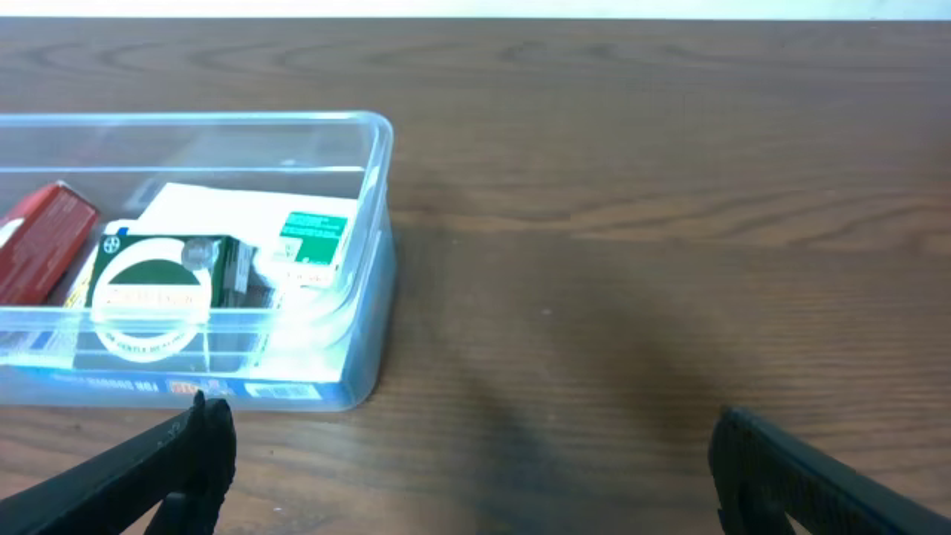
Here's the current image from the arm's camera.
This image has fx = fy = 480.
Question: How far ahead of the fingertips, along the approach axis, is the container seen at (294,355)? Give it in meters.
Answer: 0.114 m

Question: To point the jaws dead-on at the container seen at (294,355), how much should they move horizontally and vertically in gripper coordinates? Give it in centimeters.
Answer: left: 8.3 cm, down: 6.0 cm

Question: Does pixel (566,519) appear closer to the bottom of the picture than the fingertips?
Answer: yes

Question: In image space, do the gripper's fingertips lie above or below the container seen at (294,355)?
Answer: below

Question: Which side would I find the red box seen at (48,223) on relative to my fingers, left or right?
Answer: left

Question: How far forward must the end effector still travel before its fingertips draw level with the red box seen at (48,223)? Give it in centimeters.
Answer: 18.2 cm

